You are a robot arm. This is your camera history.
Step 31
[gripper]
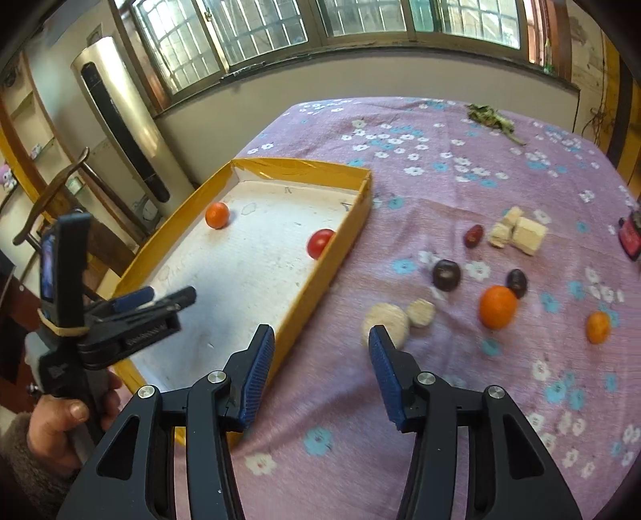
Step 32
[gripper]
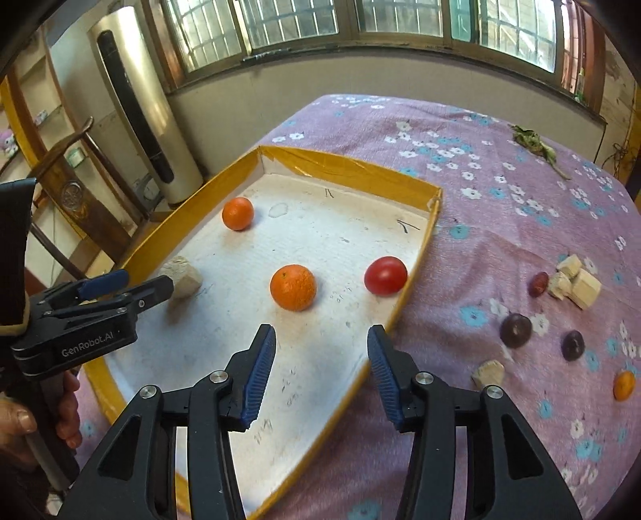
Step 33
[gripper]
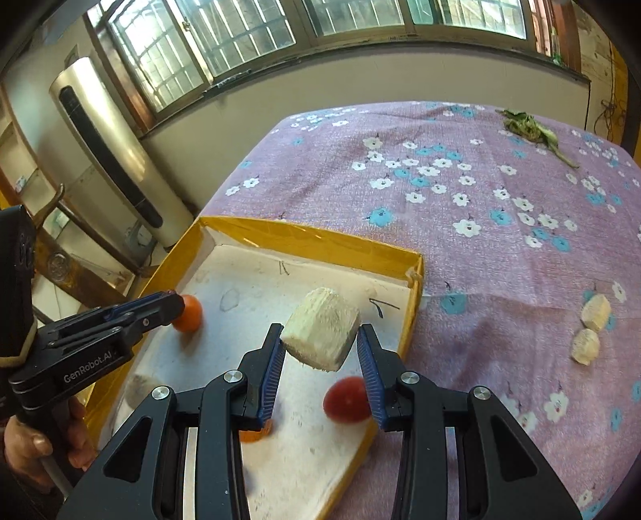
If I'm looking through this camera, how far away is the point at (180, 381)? ~17.6 cm
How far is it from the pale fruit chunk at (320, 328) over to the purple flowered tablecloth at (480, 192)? ~22.9 cm
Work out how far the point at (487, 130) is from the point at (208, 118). ~141.7 cm
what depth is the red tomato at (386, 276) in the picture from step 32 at ~17.1 cm
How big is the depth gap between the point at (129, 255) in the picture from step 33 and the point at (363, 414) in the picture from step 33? ~144.2 cm
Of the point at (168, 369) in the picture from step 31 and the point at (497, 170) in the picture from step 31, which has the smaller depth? The point at (168, 369) in the picture from step 31
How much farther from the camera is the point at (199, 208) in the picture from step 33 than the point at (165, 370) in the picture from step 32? 169.4 cm
